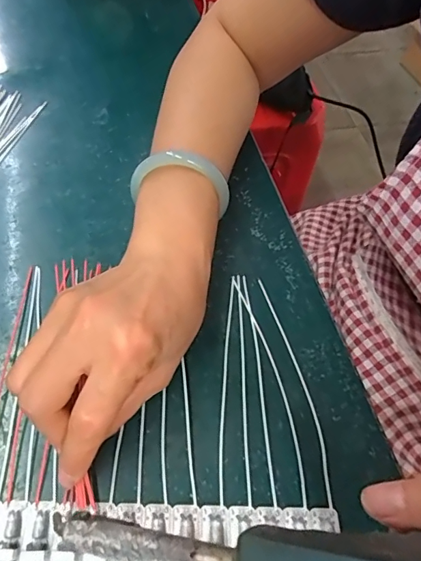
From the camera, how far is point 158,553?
0.173 m

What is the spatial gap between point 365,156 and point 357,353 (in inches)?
49.47

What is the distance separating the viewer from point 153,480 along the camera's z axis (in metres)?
0.256

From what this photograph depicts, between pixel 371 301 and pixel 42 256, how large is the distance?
0.826 feet

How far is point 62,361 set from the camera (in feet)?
0.696

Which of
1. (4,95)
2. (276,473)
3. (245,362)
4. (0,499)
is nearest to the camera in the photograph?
(0,499)

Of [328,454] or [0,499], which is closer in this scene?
[0,499]

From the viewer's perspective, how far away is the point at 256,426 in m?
0.277

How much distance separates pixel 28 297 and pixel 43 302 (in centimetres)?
1.0

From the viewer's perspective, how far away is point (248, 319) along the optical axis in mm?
307

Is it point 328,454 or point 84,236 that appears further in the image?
point 84,236

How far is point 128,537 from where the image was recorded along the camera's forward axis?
0.595 feet

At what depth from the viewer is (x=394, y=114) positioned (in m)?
1.561

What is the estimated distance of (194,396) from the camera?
0.923 ft

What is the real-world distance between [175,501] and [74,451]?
0.218ft

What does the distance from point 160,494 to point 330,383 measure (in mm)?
124

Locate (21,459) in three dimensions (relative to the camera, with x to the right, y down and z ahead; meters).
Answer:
(-0.106, 0.099, 0.251)

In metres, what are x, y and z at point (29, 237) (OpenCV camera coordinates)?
(-0.133, -0.032, 0.313)

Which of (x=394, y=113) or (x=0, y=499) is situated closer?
(x=0, y=499)

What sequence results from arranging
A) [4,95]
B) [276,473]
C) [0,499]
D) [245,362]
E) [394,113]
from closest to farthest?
[0,499]
[276,473]
[245,362]
[4,95]
[394,113]

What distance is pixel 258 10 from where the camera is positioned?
0.316 m

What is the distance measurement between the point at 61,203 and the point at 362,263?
9.77 inches

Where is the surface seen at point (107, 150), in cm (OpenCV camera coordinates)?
(-8.9, -11.2, 36.4)
